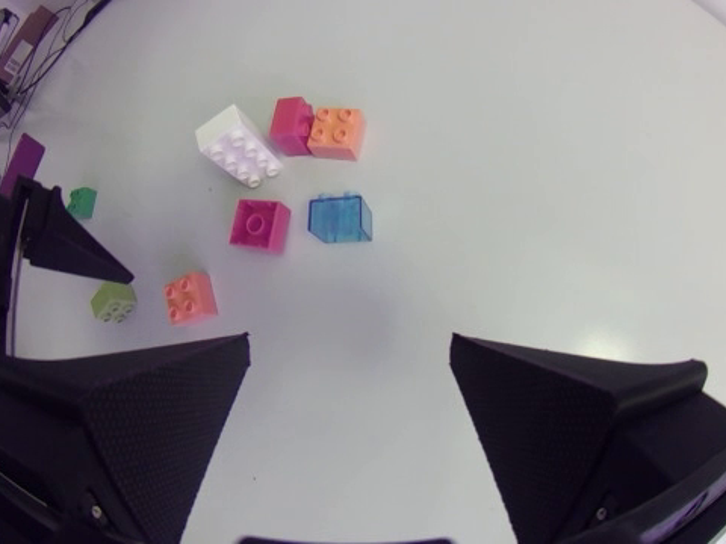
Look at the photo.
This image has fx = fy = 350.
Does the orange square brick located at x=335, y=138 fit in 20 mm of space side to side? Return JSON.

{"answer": false}

